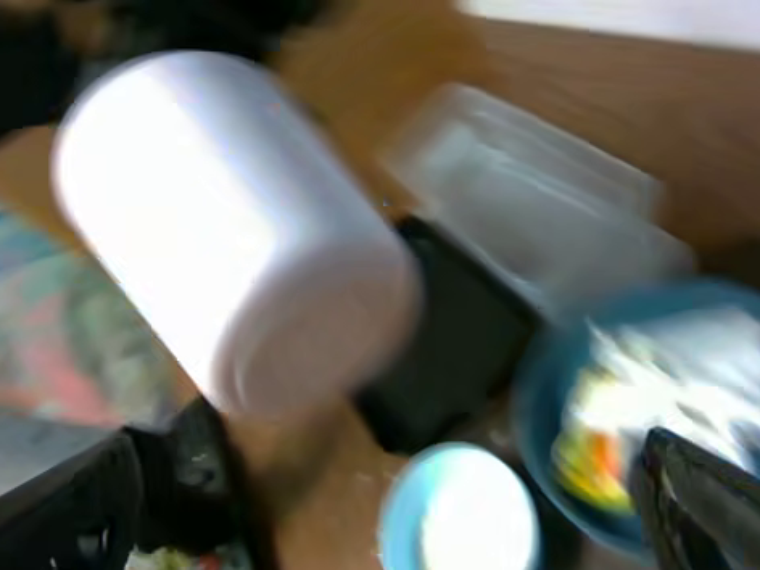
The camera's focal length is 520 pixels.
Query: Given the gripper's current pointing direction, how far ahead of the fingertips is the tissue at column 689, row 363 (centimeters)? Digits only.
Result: 25.2
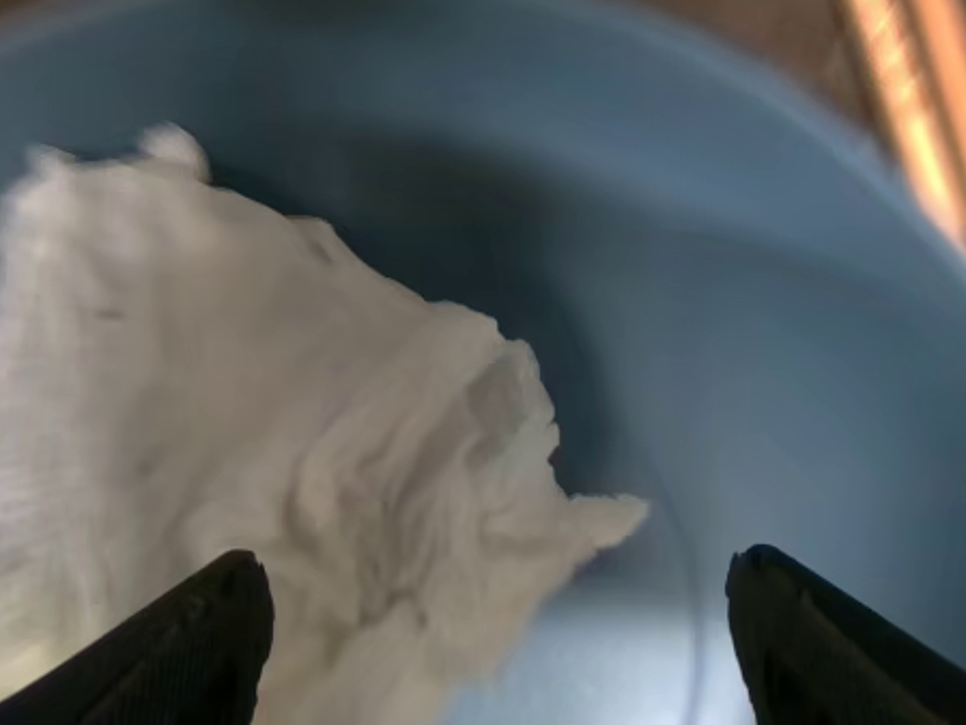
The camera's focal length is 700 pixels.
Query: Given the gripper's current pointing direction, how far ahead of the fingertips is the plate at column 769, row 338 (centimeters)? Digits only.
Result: 2.6
